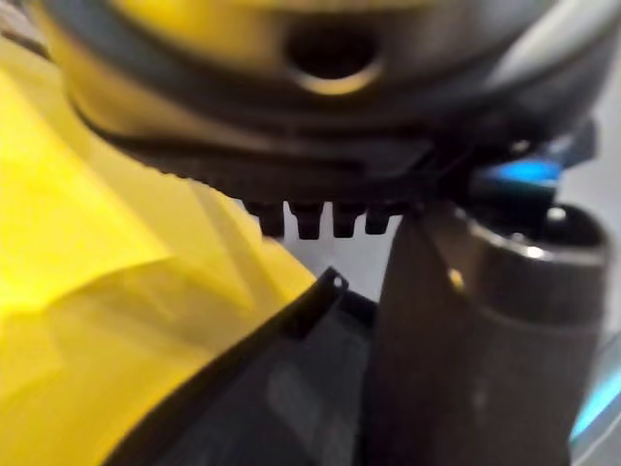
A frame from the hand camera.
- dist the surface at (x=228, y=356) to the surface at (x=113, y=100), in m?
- About 0.070 m.
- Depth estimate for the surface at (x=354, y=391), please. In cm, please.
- About 12.3 cm.
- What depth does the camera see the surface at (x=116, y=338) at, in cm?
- About 8.1 cm.
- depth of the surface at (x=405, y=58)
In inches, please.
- About 1.6 in.
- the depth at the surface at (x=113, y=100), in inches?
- About 1.9 in.
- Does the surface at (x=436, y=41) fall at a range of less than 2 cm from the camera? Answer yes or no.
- No.
